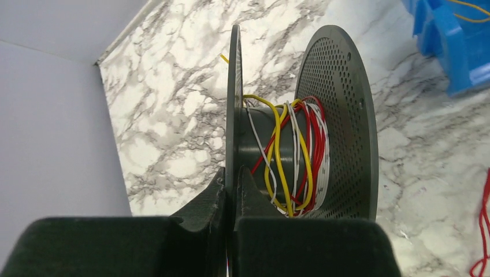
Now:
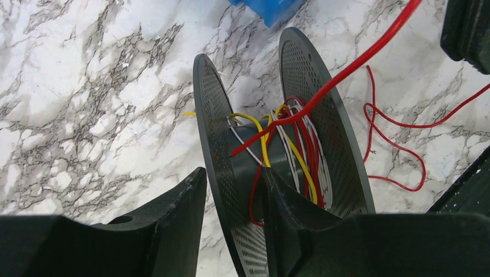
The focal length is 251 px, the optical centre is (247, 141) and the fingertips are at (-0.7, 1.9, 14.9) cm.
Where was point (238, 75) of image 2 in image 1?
[389, 126]
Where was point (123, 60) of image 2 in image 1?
[292, 71]
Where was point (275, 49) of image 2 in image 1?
[445, 116]
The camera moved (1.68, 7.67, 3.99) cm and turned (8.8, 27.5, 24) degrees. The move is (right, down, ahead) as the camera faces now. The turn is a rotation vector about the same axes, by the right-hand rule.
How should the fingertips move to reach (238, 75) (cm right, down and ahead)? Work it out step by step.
In image 1: (389, 126)
Lens distortion: small
Without the rotation = (389, 126) rotated by (-8.8, -27.5, -24) degrees = (250, 138)
Disparity in y = 138 - 75 = 63 px
Pixels from centre = 138 - 141 = -3 px
Depth = (focal length * move down - pixels from centre * move ahead) / disparity = (251 * 7.67 - (-3) * 3.99) / 63 = (1925.17 - (-11.97)) / 63 = 1937.14 / 63 = 30.7 cm
Right of the camera = (x - centre x) * depth / focal length = (238 - 247) * 30.7 / 251 = -1.1 cm
Down from the camera = (y - centre y) * depth / focal length = (75 - 141) * 30.7 / 251 = -8.1 cm
From the fingertips = (right, down, depth) - fingertips = (-1.1, -8.1, 30.7) - (-0.7, 1.9, 14.9) = (-0.4, -10.0, 15.8) cm
Would the fingertips close on that exact spot? no
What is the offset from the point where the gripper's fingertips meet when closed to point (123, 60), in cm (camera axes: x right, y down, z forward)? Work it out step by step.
In image 1: (292, 71)
Lens distortion: small
Without the rotation = (292, 71) rotated by (-8.8, -27.5, -24) degrees = (147, 122)
Disparity in y = 122 - 60 = 62 px
Pixels from centre = 122 - 141 = -19 px
Depth = (focal length * move down - pixels from centre * move ahead) / disparity = (251 * 7.67 - (-19) * 3.99) / 62 = (1925.17 - (-75.81)) / 62 = 2000.98 / 62 = 32.3 cm
Right of the camera = (x - centre x) * depth / focal length = (123 - 247) * 32.3 / 251 = -16.0 cm
Down from the camera = (y - centre y) * depth / focal length = (60 - 141) * 32.3 / 251 = -10.4 cm
From the fingertips = (right, down, depth) - fingertips = (-16.0, -10.4, 32.3) - (-0.7, 1.9, 14.9) = (-15.3, -12.3, 17.4) cm
Would the fingertips close on that exact spot? no
